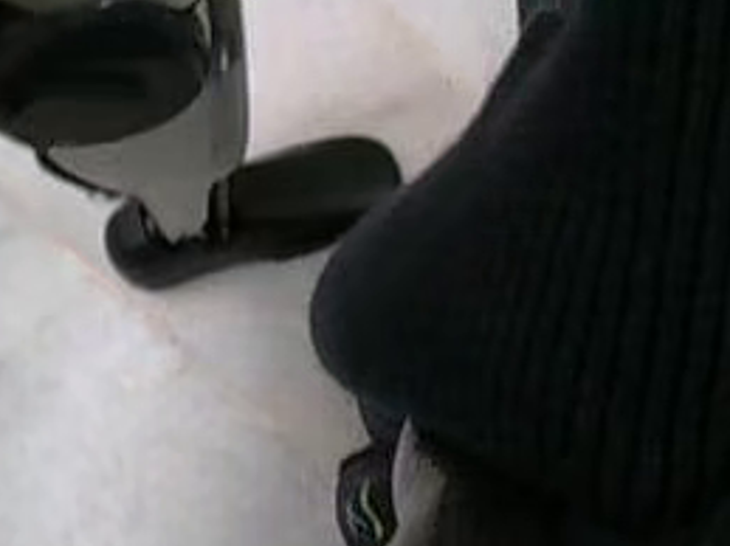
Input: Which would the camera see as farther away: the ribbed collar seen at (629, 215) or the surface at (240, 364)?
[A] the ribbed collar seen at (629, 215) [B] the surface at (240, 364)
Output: [B] the surface at (240, 364)
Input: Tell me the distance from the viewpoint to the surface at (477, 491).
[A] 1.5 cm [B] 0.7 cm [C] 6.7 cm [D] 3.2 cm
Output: [C] 6.7 cm
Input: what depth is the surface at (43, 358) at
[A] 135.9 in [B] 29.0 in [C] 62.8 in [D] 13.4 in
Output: [B] 29.0 in
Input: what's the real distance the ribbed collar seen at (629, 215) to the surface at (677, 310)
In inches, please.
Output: 0.2 in.
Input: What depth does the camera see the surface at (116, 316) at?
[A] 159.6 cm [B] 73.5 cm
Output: [B] 73.5 cm
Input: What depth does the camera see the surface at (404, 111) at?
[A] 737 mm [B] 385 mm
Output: [A] 737 mm
